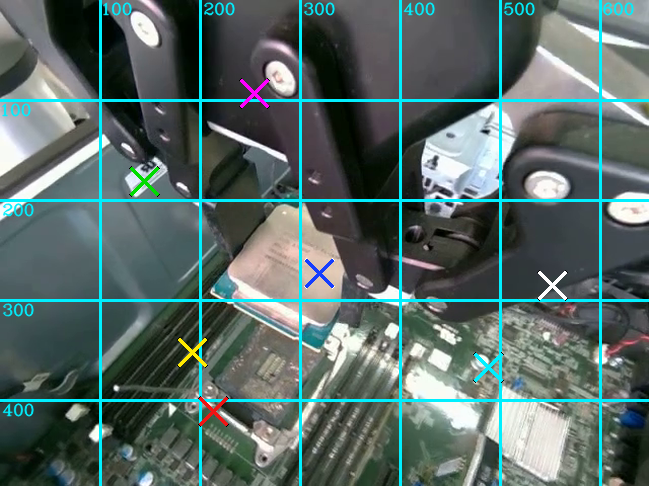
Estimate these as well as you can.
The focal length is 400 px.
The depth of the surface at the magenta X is 77 millimeters.
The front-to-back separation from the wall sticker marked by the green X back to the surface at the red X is 34 millimeters.
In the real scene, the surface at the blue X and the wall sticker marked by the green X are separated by 130 millimeters, point to point.
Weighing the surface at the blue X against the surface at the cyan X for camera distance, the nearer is the surface at the blue X.
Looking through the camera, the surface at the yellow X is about 273 millimeters away.
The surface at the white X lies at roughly 78 millimeters from the camera.
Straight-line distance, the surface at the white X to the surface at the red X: 231 millimeters.
